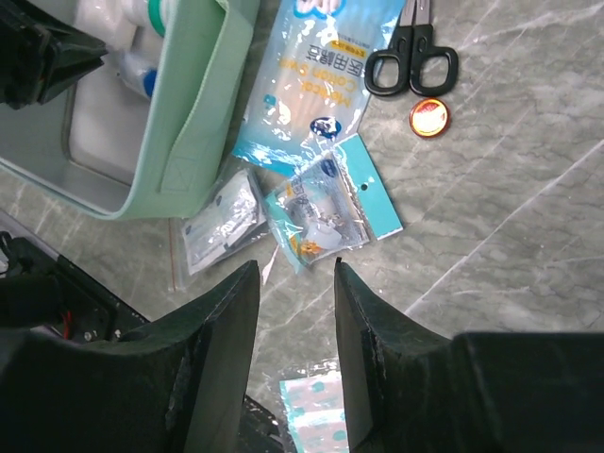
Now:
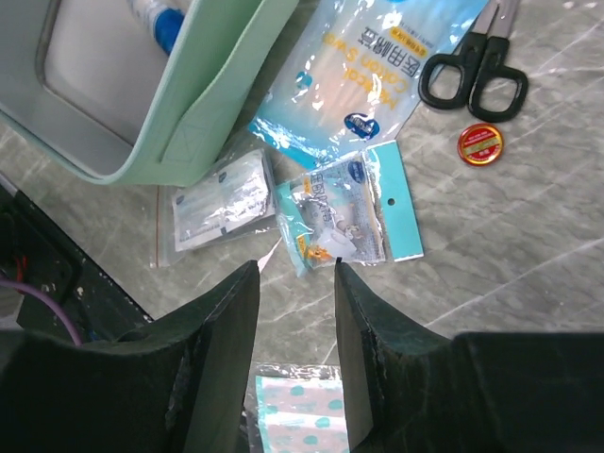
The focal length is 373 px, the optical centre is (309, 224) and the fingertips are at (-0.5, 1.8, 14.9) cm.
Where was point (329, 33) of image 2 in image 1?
[282, 58]
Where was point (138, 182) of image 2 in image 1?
[144, 215]
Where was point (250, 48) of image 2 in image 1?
[218, 82]
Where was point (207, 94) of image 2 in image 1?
[188, 127]
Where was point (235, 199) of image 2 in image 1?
[230, 215]
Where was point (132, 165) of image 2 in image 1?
[135, 197]
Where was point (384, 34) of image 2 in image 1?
[326, 47]
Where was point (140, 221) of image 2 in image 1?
[159, 258]
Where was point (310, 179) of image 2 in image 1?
[290, 184]
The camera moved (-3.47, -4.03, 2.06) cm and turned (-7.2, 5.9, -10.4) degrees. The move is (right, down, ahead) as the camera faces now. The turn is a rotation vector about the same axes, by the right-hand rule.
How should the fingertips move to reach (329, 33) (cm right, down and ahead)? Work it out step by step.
Same point in image 1: (282, 58)
Lens distortion: small
With the camera's turn undone = (282, 58) rotated by (7.2, -5.9, 10.4) degrees = (277, -9)
Parallax in x = 277 − 329 = -52 px
Pixels from centre = 277 − 309 = -32 px
Depth = (focal length × move right − pixels from centre × move ahead) / parallax = (373 × (-3.47) − (-32) × 2.06) / (-52) = (-1294.31 − (-65.92)) / (-52) = -1228.39 / (-52) = 23.6 cm
Right of the camera ≈ 1.3 cm
Down from the camera ≈ -12.3 cm
Offset = (right, down, depth) − fingertips = (1.3, -12.3, 23.6) − (-0.5, 1.8, 14.9) = (1.8, -14.1, 8.7) cm
Between the fingers? no
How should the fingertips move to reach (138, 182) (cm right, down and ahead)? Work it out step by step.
Same point in image 1: (144, 215)
Lens distortion: small
With the camera's turn undone = (144, 215) rotated by (7.2, -5.9, 10.4) degrees = (102, 131)
Parallax in y = 131 − 182 = -51 px
Pixels from centre = 131 − 224 = -93 px
Depth = (focal length × move down − pixels from centre × move ahead) / parallax = (373 × (-4.03) − (-93) × 2.06) / (-51) = (-1503.19 − (-191.58)) / (-51) = -1311.61 / (-51) = 25.7 cm
Right of the camera = (x − centre x) × depth / focal length = (138 − 309) × 25.7 / 373 = -11.8 cm
Down from the camera = (y − centre y) × depth / focal length = (182 − 224) × 25.7 / 373 = -2.9 cm
Offset = (right, down, depth) − fingertips = (-11.8, -2.9, 25.7) − (-0.5, 1.8, 14.9) = (-11.3, -4.7, 10.8) cm
Between the fingers? no
